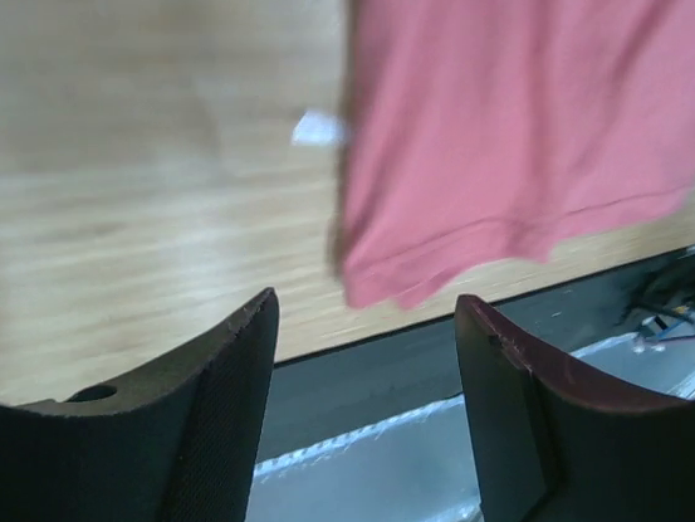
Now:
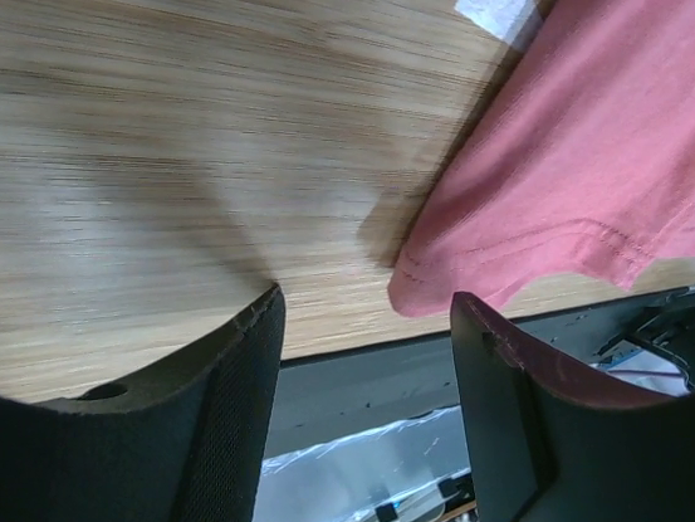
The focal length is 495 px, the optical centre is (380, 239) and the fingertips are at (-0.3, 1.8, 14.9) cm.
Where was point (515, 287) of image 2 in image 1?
[444, 277]
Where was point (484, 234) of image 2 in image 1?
[390, 246]
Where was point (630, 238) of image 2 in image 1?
[526, 225]
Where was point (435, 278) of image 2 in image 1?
[364, 282]
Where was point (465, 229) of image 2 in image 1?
[369, 245]
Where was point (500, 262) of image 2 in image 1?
[416, 261]
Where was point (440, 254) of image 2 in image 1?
[360, 265]
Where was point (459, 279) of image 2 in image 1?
[382, 279]
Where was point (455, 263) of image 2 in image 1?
[375, 269]
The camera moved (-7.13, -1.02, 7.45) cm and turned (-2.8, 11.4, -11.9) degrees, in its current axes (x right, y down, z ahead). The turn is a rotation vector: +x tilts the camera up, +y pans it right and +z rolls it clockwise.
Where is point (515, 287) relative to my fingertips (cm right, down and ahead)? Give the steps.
Match in image 1: (444, 277)
Lens distortion: small
Without the rotation = (444, 277) rotated by (2.8, -11.4, 11.9) degrees = (339, 255)
Disparity in x = 339 - 515 = -176 px
Pixels from centre = 339 - 380 = -41 px
Depth = (focal length · move right - pixels from centre · move ahead) / disparity = (495 · (-7.13) - (-41) · 7.45) / (-176) = (-3529.35 - (-305.45)) / (-176) = -3223.9 / (-176) = 18.3 cm
Right of the camera = (x - centre x) · depth / focal length = (515 - 380) · 18.3 / 495 = 5.0 cm
Down from the camera = (y - centre y) · depth / focal length = (287 - 239) · 18.3 / 495 = 1.8 cm
Offset = (right, down, depth) - fingertips = (5.0, 1.8, 18.3) - (-0.3, 1.8, 14.9) = (5.3, 0.0, 3.4) cm
If I closed now, would that point be between the fingertips? no
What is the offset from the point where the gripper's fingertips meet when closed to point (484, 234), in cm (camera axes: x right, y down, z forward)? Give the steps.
Match in image 1: (390, 246)
Lens distortion: small
Without the rotation = (390, 246) rotated by (2.8, -11.4, 11.9) degrees = (292, 213)
Disparity in x = 292 - 484 = -192 px
Pixels from centre = 292 - 380 = -88 px
Depth = (focal length · move right - pixels from centre · move ahead) / disparity = (495 · (-7.13) - (-88) · 7.45) / (-192) = (-3529.35 - (-655.6)) / (-192) = -2873.75 / (-192) = 15.0 cm
Right of the camera = (x - centre x) · depth / focal length = (484 - 380) · 15.0 / 495 = 3.2 cm
Down from the camera = (y - centre y) · depth / focal length = (234 - 239) · 15.0 / 495 = -0.2 cm
Offset = (right, down, depth) - fingertips = (3.2, -0.2, 15.0) - (-0.3, 1.8, 14.9) = (3.5, -2.0, 0.1) cm
If I closed now, would that point be between the fingertips? maybe
